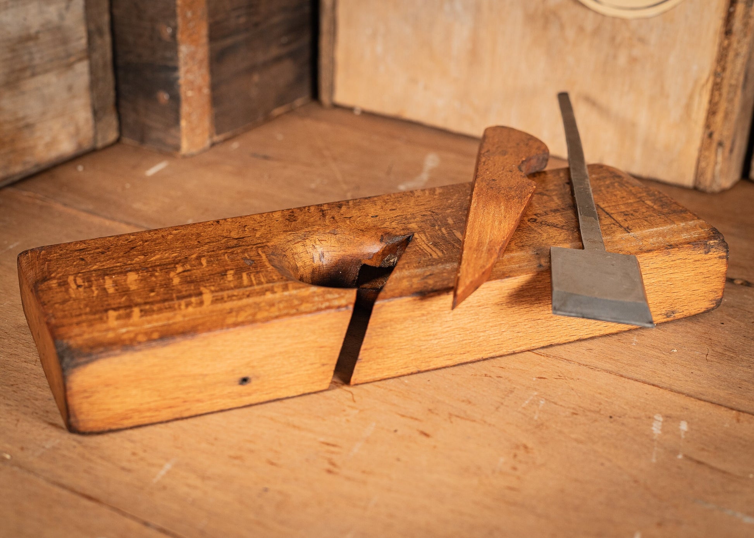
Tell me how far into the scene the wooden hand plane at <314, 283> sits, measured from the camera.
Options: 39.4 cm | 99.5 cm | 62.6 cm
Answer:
39.4 cm
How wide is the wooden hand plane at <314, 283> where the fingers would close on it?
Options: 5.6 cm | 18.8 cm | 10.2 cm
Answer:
5.6 cm
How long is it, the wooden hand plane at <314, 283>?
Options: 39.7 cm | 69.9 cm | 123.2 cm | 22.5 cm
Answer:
22.5 cm
